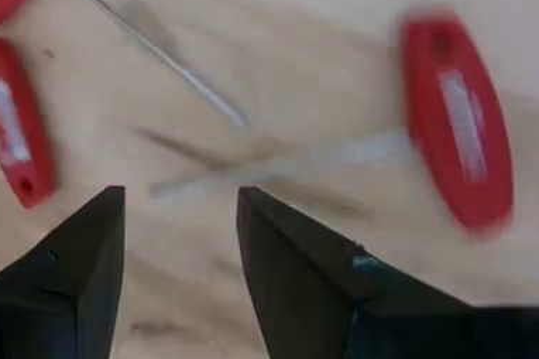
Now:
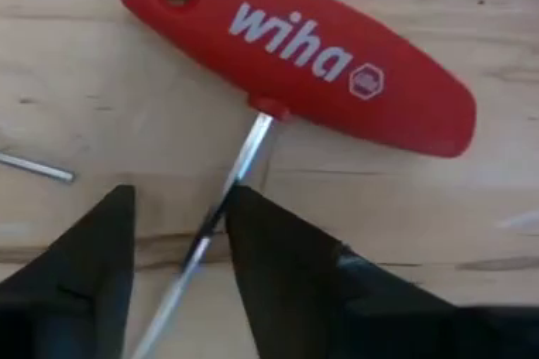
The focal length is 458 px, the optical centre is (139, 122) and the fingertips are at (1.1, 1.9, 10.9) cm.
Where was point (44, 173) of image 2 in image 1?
[226, 113]
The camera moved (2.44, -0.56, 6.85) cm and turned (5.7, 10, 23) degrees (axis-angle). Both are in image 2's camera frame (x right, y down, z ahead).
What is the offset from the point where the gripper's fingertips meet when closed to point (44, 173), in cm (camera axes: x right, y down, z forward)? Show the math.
In image 1: (226, 113)
Lens distortion: small
Without the rotation = (226, 113) rotated by (-5.7, -10, -23) degrees = (146, 140)
Disparity in x = 146 - 44 = 102 px
Pixels from centre = 146 - 139 = 7 px
Depth = (focal length × move right - pixels from centre × move ahead) / disparity = (458 × 2.44 - 7 × 6.85) / 102 = (1117.52 - 47.95) / 102 = 1069.57 / 102 = 10.5 cm
Right of the camera = (x - centre x) × depth / focal length = (44 - 139) × 10.5 / 458 = -2.2 cm
Down from the camera = (y - centre y) × depth / focal length = (173 - 122) × 10.5 / 458 = 1.2 cm
Offset = (right, down, depth) - fingertips = (-2.2, 1.2, 10.5) - (1.1, 1.9, 10.9) = (-3.3, -0.7, -0.4) cm
Between the fingers? maybe
